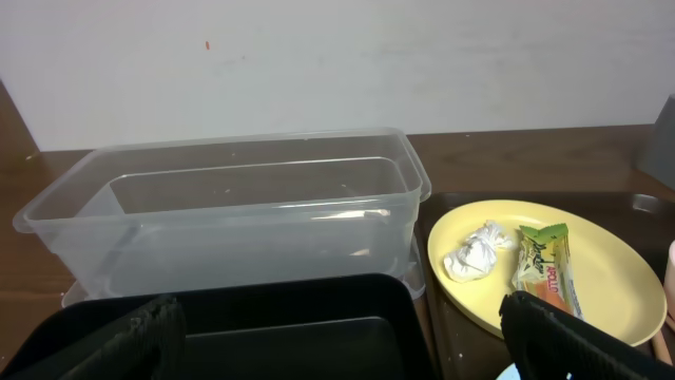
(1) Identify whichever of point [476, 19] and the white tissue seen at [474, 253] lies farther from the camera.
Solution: point [476, 19]
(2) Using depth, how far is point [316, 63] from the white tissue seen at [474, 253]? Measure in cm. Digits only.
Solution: 37.9
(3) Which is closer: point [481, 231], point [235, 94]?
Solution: point [481, 231]
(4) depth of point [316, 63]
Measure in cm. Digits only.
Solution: 53.9
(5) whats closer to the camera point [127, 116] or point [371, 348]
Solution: point [371, 348]
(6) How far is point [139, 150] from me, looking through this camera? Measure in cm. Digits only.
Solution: 35.3
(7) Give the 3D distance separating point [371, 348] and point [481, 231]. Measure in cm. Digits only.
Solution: 15.9
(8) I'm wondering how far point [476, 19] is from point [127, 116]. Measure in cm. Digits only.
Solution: 58.6
